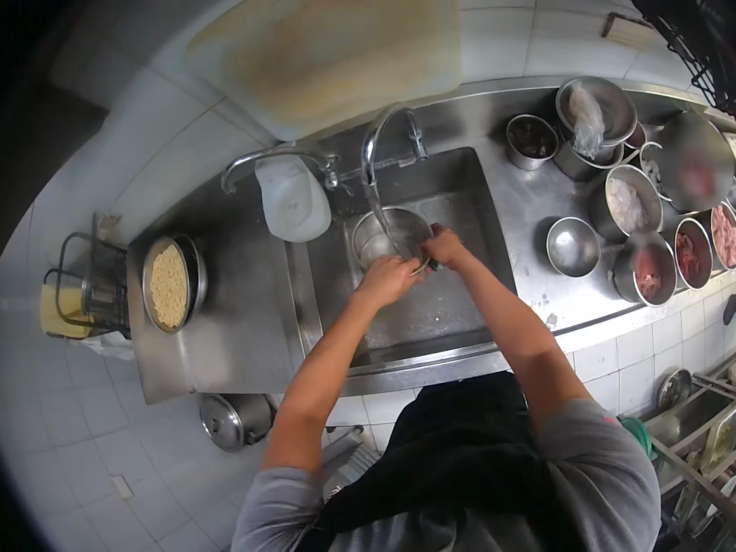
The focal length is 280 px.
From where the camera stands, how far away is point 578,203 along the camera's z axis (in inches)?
20.22

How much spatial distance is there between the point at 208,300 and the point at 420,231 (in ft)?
2.49

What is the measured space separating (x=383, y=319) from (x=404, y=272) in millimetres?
466

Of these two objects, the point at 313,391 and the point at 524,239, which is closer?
the point at 313,391

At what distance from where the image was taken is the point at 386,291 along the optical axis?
1.649 feet

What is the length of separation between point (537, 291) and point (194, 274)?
3.116ft

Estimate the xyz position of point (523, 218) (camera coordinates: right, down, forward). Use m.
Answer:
(0.346, -0.135, 0.557)

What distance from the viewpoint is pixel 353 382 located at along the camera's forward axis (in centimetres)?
62.5

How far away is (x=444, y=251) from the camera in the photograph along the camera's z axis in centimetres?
53.1

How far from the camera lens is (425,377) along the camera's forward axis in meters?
0.58

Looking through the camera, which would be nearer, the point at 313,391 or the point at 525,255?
the point at 313,391

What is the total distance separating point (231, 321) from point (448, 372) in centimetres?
69.4

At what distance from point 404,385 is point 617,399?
4.229 ft

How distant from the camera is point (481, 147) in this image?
588mm

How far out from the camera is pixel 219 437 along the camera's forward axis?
1.18m

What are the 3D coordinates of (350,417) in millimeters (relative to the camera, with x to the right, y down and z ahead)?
(-119, 820, 1499)

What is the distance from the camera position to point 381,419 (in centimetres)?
138.7

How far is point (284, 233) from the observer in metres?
0.63

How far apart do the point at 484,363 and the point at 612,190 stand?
50.6 cm

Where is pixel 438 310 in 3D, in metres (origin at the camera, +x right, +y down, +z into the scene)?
(0.228, 0.111, 0.893)
